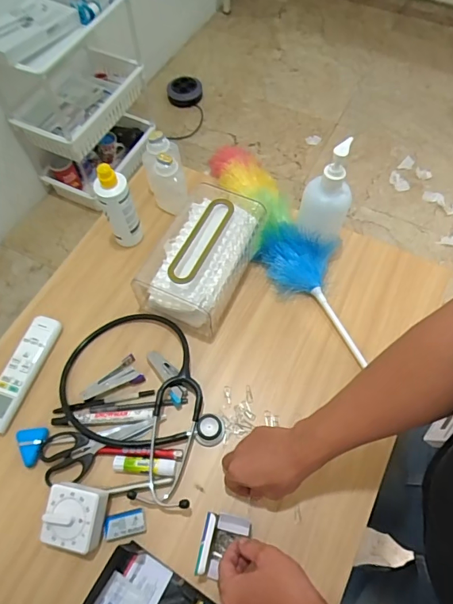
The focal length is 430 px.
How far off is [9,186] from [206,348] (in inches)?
53.91

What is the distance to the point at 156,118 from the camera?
1.79 m

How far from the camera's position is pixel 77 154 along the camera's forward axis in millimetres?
1446

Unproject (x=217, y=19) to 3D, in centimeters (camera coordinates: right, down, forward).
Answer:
(-4.6, -147.1, 223.6)

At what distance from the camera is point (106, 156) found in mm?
1757

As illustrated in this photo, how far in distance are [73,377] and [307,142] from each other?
5.081 feet

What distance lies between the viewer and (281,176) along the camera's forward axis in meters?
1.82

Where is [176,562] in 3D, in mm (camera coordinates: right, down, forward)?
(-62, 325, 536)

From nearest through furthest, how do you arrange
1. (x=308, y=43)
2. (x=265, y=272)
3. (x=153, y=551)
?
(x=153, y=551)
(x=265, y=272)
(x=308, y=43)

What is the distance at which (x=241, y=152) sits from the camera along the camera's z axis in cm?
81.5

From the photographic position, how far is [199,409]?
611 mm

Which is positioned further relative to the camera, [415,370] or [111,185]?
[111,185]

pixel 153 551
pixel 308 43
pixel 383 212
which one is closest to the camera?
pixel 153 551

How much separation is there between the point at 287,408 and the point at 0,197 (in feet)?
5.06

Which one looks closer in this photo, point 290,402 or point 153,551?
point 153,551

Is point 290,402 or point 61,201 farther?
point 61,201

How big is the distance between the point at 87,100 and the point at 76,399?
1217 millimetres

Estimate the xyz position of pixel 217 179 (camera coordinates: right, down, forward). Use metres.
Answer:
(-0.017, -0.232, 0.812)

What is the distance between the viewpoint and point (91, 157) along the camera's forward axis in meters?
1.72

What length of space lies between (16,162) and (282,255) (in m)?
1.30

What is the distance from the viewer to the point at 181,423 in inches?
23.91

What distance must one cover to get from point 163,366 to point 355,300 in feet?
1.07

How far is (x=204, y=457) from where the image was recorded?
0.59 m
